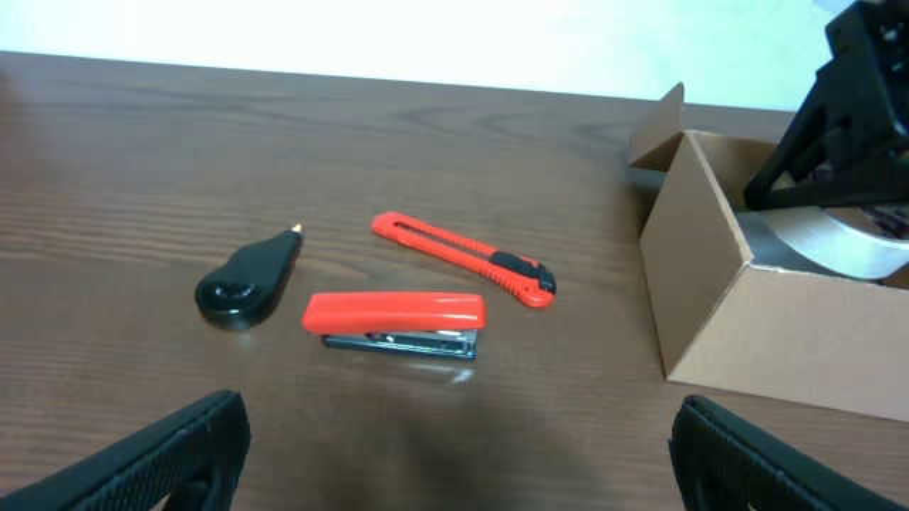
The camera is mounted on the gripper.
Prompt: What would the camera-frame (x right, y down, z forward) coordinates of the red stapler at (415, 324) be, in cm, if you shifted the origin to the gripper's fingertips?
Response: (-2.3, 0.4, 16.0)

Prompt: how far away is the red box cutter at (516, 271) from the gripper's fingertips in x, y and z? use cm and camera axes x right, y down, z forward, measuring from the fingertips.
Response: (4.1, -2.3, 22.5)

